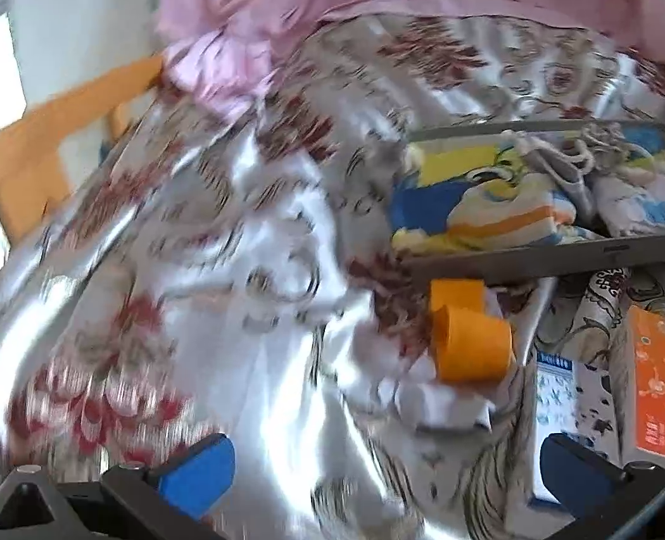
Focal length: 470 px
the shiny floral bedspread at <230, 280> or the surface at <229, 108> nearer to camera the shiny floral bedspread at <230, 280>
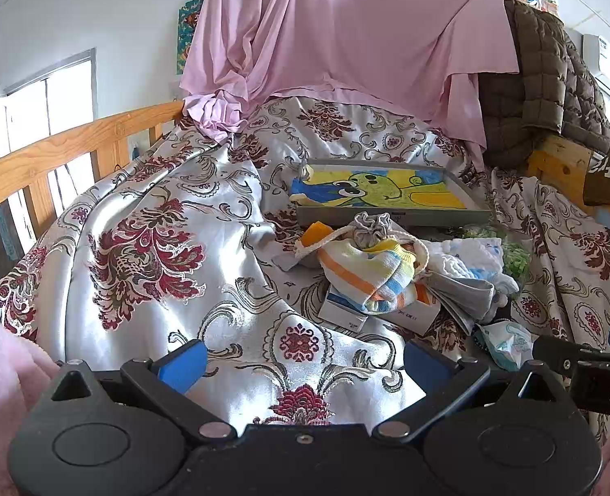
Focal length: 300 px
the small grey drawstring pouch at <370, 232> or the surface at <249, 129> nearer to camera the small grey drawstring pouch at <370, 232>
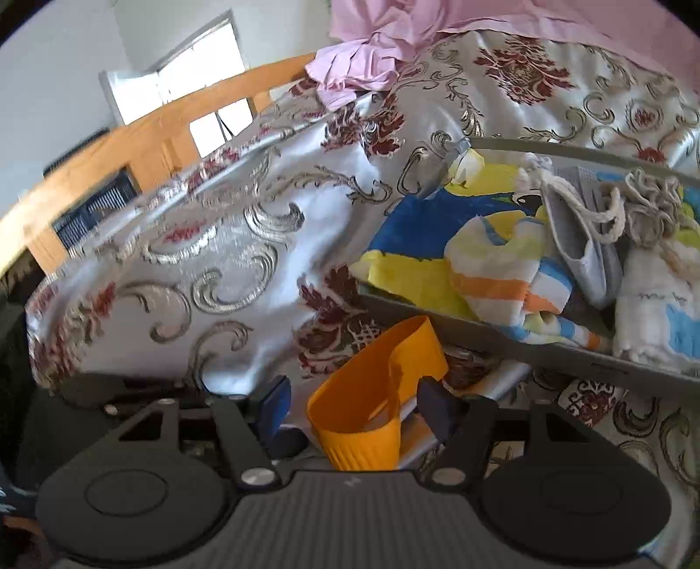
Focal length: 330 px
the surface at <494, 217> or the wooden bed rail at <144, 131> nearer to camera the surface at <494, 217>
